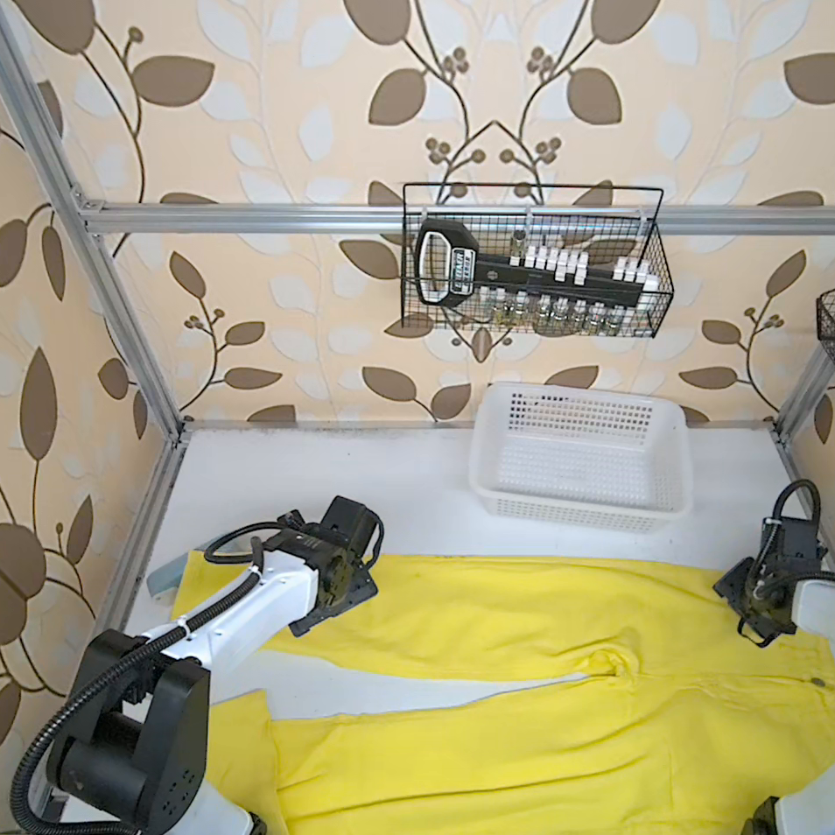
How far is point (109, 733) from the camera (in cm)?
47.3
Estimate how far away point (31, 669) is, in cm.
86.6
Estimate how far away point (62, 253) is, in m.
0.94
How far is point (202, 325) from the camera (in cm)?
110.1
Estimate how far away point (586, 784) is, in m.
0.79
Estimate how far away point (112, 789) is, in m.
0.45
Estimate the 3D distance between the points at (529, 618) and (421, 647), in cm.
17.1
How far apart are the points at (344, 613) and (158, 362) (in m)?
0.64
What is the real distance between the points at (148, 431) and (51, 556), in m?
0.35
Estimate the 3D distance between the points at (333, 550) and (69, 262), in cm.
66.5
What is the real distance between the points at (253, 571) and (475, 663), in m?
0.45
